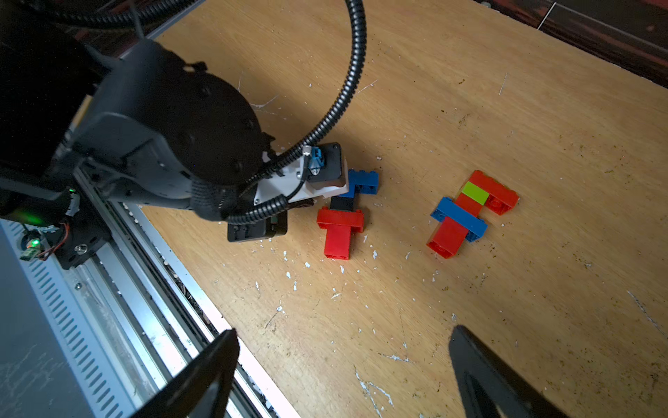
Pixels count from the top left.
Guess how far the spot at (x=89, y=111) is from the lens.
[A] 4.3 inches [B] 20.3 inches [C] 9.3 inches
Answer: A
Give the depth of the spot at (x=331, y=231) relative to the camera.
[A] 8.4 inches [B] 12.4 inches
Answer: B
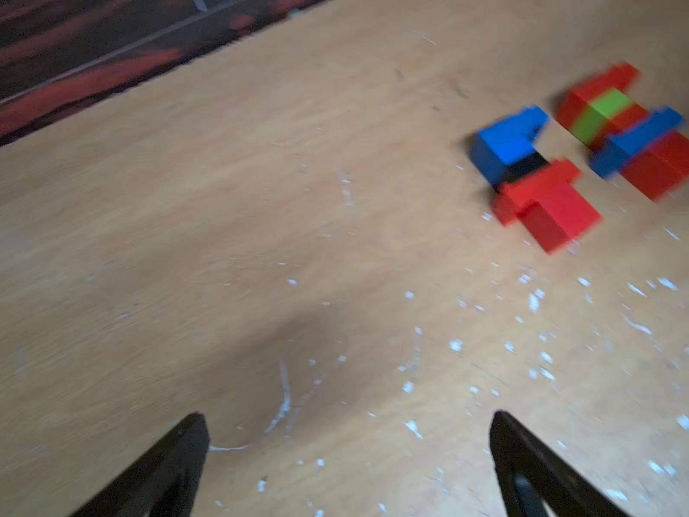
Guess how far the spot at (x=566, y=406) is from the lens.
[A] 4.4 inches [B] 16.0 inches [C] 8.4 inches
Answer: C
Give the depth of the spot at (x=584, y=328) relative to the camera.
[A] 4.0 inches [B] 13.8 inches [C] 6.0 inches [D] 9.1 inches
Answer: D
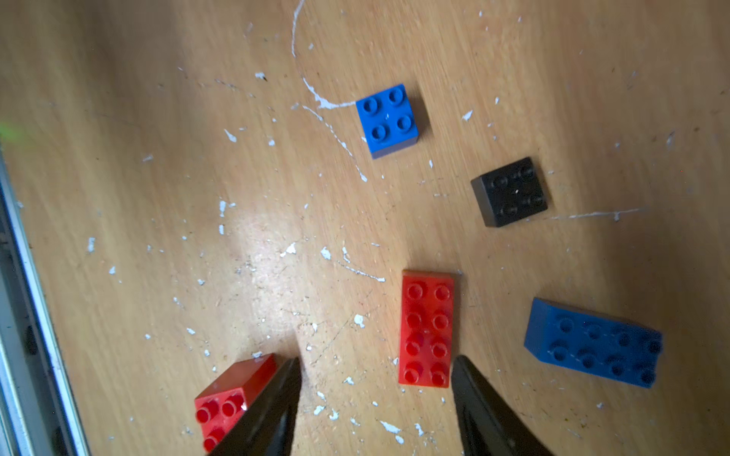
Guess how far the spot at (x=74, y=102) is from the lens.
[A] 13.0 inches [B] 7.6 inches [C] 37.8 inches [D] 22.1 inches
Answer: B
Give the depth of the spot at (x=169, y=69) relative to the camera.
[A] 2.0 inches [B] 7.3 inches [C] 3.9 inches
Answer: B
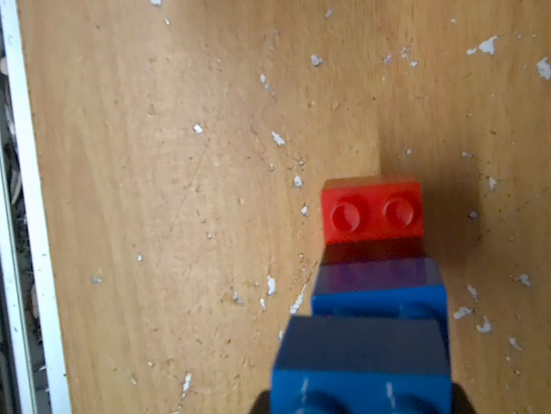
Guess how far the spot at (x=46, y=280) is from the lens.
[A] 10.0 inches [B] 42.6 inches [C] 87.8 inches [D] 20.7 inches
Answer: A
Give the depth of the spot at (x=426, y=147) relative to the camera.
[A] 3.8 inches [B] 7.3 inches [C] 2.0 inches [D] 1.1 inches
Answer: B
